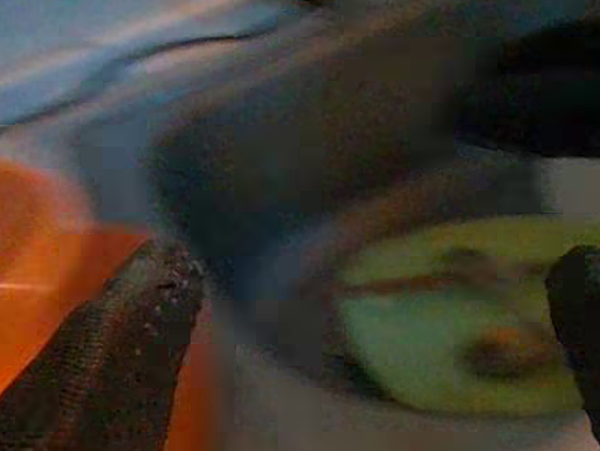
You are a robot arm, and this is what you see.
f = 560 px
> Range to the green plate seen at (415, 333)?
Roughly 383 mm.
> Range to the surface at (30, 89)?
Roughly 436 mm.
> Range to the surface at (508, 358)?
Roughly 346 mm.
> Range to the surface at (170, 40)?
Roughly 468 mm.
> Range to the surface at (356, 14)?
Roughly 468 mm.
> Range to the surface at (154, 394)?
Roughly 78 mm.
